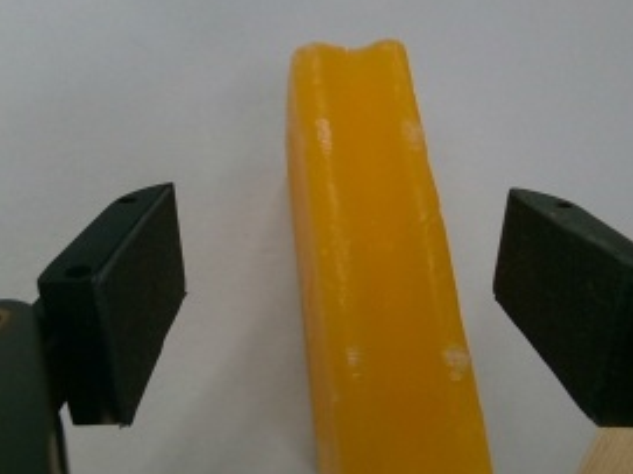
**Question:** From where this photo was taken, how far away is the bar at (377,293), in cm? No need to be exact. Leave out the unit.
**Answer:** 10

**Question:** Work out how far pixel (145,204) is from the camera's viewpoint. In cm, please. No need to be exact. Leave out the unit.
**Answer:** 9

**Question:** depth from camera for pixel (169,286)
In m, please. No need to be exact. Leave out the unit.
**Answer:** 0.10

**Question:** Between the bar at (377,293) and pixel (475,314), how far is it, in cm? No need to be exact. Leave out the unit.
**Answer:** 9

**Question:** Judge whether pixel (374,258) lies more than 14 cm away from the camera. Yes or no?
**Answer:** No

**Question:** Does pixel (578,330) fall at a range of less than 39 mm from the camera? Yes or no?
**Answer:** No

